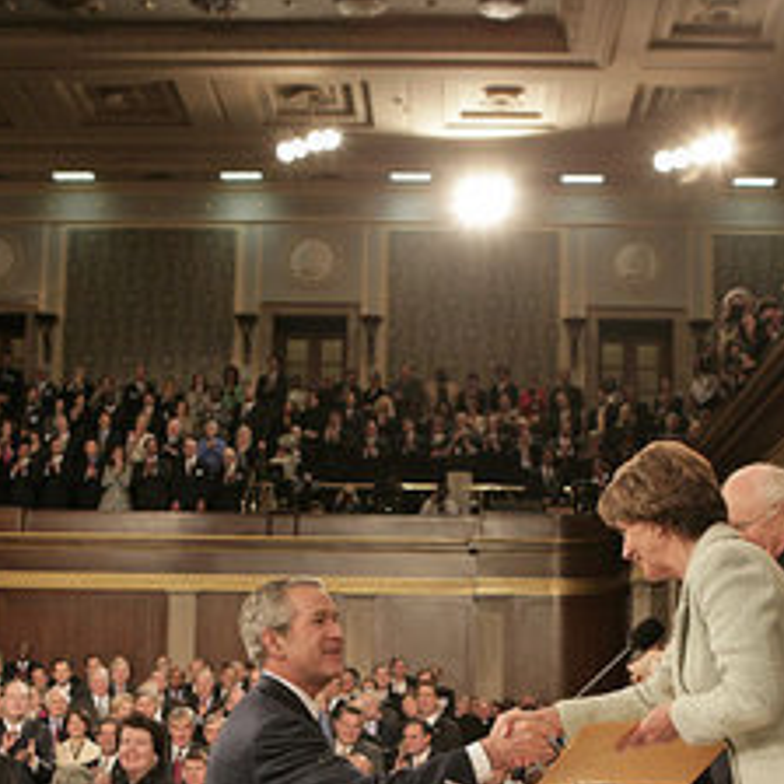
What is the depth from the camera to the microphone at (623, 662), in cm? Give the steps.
Opposite edges: (654, 616), (586, 694)
Physical span across the line of sight ≈ 22.2 cm
Apparent span = √((654 - 586)² + (694 - 616)²) = 103 px
Focal length ≈ 1380 px
Distance from the camera = focal length × physical span / apparent span = 1380 × 22.2 / 103 = 297.4 cm
